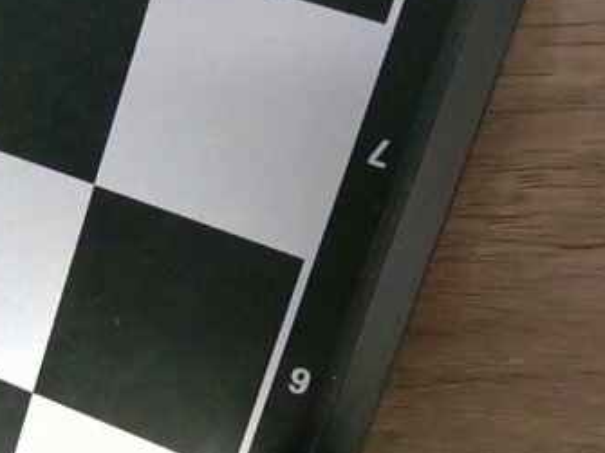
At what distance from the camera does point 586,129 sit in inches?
4.06

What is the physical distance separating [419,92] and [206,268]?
0.04 meters

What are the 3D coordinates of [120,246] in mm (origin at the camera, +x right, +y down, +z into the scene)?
(-25, 3, 96)

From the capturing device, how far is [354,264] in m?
0.09

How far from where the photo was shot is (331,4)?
9.3 cm

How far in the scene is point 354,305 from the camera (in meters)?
0.09

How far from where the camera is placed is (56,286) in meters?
0.10

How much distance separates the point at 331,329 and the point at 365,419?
0.01 m

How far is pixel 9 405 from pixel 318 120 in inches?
2.36

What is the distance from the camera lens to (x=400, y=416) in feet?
0.35

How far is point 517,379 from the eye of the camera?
0.339ft

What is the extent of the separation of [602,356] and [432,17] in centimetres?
5.4

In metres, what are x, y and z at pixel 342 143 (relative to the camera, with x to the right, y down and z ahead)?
(0.005, -0.010, 0.092)

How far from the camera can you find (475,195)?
10.5 centimetres

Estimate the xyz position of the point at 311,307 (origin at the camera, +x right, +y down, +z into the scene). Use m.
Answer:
(0.001, 0.011, 0.092)

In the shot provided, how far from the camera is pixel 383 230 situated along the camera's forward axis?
0.09m

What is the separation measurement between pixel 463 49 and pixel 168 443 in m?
0.07

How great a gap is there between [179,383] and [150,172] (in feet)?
0.10
